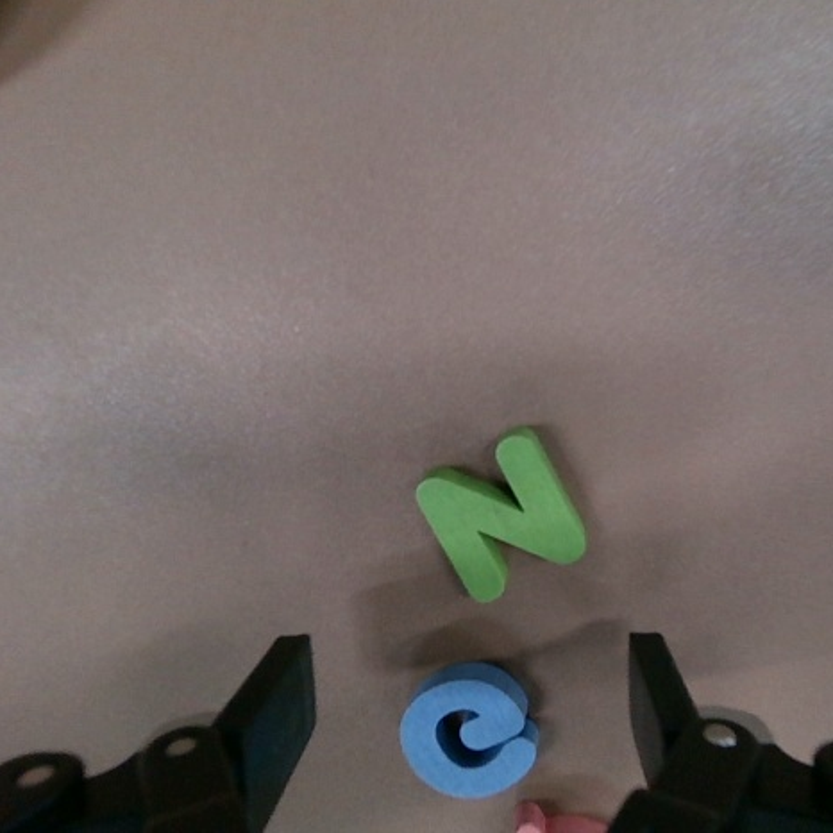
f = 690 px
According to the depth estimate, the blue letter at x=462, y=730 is 6 inches from the camera.
